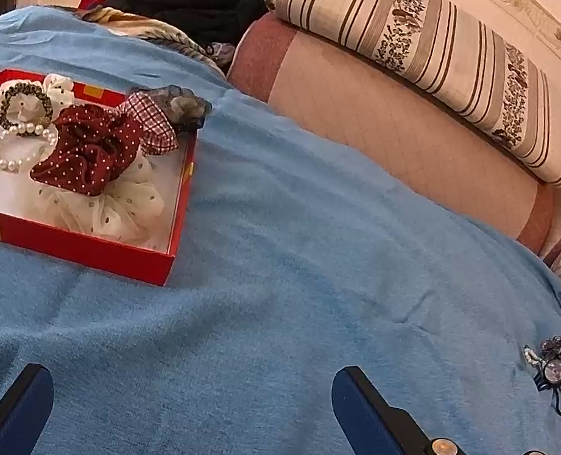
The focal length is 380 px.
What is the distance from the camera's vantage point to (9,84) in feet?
1.018

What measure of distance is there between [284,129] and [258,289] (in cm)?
38.3

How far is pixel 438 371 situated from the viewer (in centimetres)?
32.3

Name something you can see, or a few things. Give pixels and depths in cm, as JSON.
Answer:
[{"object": "pink cushion", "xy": [376, 118], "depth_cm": 70.4}, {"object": "striped bolster", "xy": [425, 45], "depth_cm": 62.5}]

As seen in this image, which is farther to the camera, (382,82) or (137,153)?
(382,82)

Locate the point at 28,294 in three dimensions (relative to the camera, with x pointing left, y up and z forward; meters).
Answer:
(0.157, -0.041, 0.194)

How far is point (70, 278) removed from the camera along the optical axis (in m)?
0.220

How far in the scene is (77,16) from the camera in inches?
24.97

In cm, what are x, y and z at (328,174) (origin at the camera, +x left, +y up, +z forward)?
(-6.9, 7.4, 52.4)

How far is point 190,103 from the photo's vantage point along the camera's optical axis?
0.370m

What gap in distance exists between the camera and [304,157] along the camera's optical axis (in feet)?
1.724

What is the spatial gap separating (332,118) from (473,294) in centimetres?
41.8

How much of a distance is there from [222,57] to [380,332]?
25.87 inches

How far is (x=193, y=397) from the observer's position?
0.198 m

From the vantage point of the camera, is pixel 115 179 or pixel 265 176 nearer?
pixel 115 179

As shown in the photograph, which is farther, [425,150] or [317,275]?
[425,150]

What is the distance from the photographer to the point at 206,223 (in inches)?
13.14

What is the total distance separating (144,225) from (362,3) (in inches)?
24.42
